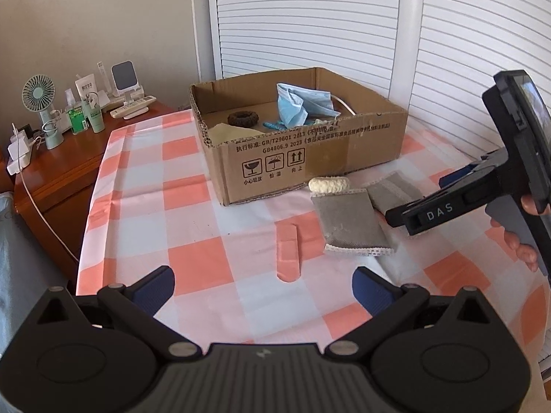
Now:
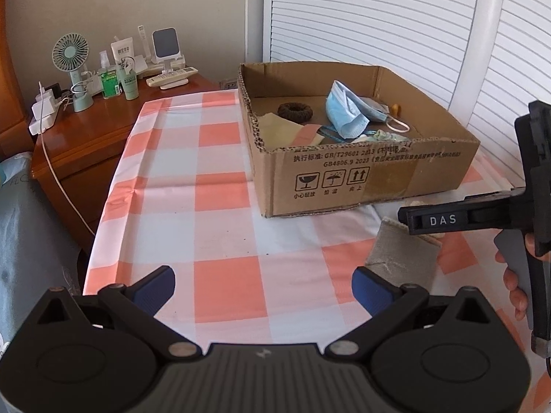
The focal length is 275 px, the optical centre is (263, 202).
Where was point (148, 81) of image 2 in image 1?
[112, 113]
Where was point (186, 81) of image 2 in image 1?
[146, 109]
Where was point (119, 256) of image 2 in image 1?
[104, 255]
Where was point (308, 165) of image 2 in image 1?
[249, 153]
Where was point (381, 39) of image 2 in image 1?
[320, 43]
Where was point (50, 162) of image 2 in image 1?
[31, 196]
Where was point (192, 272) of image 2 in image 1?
[167, 257]
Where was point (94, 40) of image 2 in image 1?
[58, 81]
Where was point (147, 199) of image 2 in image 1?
[124, 207]
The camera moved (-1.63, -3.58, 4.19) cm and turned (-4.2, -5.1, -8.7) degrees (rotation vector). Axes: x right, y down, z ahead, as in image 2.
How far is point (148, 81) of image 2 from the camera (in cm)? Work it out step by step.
In image 1: (112, 113)
Lens distortion: too large to triangulate
Depth ≈ 58.6 cm
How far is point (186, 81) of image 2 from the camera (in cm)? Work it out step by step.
In image 1: (146, 109)
Lens distortion: too large to triangulate
Depth ≈ 61.9 cm
